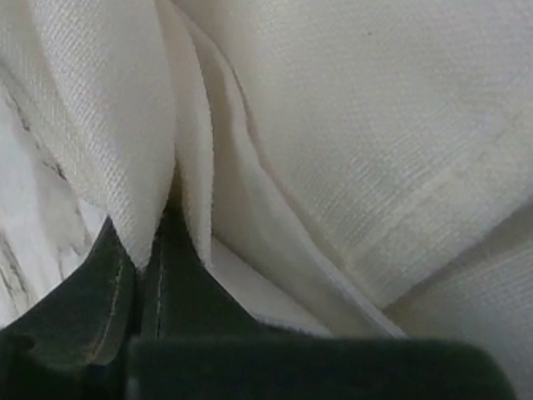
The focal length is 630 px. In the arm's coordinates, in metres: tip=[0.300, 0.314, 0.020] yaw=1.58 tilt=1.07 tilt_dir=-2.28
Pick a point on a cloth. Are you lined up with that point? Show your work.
Cloth: pixel (351, 5)
Spot straight below the gripper: (168, 217)
Gap right in the image ≈ 0.050 m
Gap up in the image ≈ 0.052 m
Image right, in the arm's axes = (cos(yaw), sin(yaw)) = (cos(1.58), sin(1.58)) = (-0.009, 1.000)
Image up, in the arm's axes = (-sin(yaw), cos(yaw)) = (-1.000, -0.009)
Move = gap right · image right + gap up · image up = 0.050 · (-0.009, 1.000) + 0.052 · (-1.000, -0.009) = (-0.052, 0.050) m
Target = tip + move = (0.300, 0.314) + (-0.052, 0.050) = (0.248, 0.364) m
Distance to move = √((-0.052)² + 0.050²) = 0.072 m
Lined up (within 0.02 m)? 0.072 ≥ 0.02, so no
